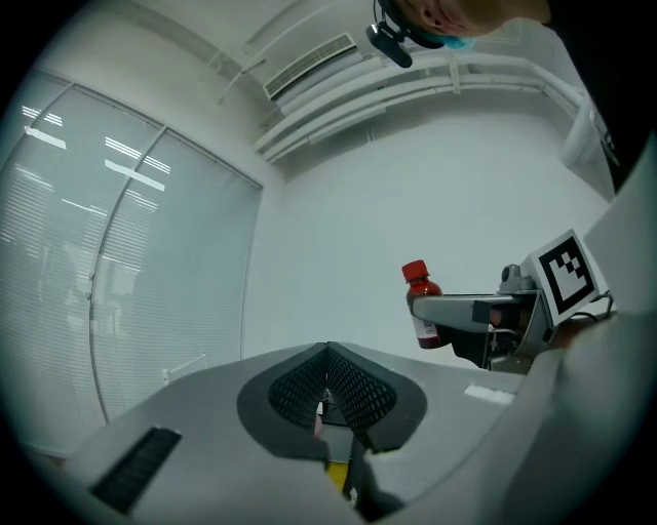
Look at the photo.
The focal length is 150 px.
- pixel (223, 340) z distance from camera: 100.5 centimeters
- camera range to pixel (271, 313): 136.6 centimeters
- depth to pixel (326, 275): 116.7 centimeters
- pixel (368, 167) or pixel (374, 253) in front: Pixel (374, 253)
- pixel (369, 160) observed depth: 124.6 centimeters
